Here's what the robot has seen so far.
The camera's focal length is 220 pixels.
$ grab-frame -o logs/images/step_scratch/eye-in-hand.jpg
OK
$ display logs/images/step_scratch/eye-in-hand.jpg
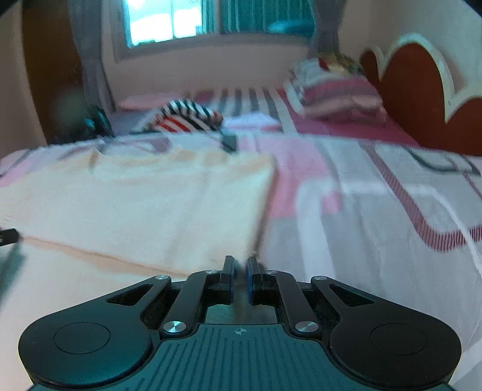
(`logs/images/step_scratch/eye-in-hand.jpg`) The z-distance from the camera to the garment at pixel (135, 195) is 235 mm.
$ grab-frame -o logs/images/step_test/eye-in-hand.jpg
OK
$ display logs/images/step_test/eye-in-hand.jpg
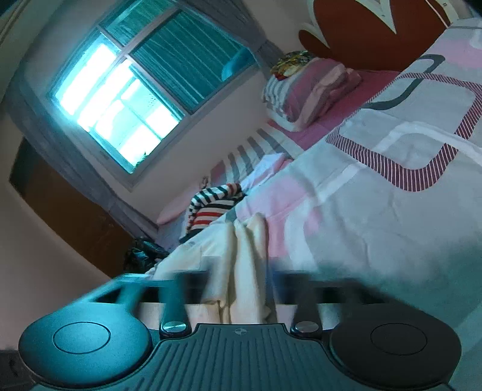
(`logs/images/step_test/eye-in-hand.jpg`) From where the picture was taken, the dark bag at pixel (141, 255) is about 955 mm away.
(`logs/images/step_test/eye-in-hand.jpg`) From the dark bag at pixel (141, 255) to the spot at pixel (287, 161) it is 802 mm.
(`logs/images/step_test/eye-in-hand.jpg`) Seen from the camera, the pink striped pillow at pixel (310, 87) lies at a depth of 1034 mm.
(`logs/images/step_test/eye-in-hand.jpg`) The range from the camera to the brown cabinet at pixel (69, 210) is 1910 mm.
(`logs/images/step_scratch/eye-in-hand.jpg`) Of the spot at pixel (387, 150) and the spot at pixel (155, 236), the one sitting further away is the spot at pixel (387, 150).
